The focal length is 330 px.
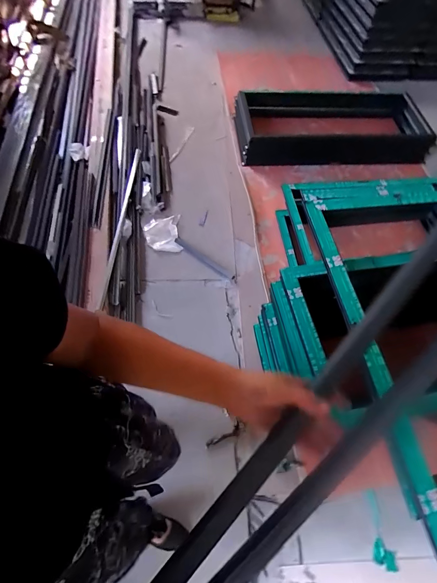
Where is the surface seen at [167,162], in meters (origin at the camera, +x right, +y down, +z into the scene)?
(-0.342, -0.862, 2.200)

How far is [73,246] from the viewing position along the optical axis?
68.49 inches

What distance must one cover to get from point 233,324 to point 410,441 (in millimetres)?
1030

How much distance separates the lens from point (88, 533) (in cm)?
44.2

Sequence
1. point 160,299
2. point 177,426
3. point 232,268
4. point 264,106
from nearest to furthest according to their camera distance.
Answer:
point 177,426 < point 160,299 < point 232,268 < point 264,106

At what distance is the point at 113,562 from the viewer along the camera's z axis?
0.586 metres

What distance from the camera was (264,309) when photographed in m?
1.318

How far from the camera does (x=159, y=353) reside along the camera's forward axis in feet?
1.367

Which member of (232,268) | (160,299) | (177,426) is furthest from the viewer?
(232,268)

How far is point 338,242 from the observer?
2.194 m

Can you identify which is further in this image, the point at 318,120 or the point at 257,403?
the point at 318,120

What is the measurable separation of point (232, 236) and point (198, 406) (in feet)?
3.224

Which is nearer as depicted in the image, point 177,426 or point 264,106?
point 177,426

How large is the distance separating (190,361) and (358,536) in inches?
52.25

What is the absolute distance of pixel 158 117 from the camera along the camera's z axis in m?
2.471

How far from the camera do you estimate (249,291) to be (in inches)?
67.86

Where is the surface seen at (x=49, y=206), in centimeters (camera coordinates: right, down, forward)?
(-98.2, -49.5, 190.6)

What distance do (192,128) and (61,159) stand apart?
0.944 meters

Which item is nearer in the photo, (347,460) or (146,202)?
(347,460)

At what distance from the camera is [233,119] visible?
2.454m

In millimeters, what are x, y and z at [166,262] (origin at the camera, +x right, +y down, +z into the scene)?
(-286, -158, 1802)

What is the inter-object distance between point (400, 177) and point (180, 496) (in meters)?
2.263

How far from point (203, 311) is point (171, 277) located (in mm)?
261
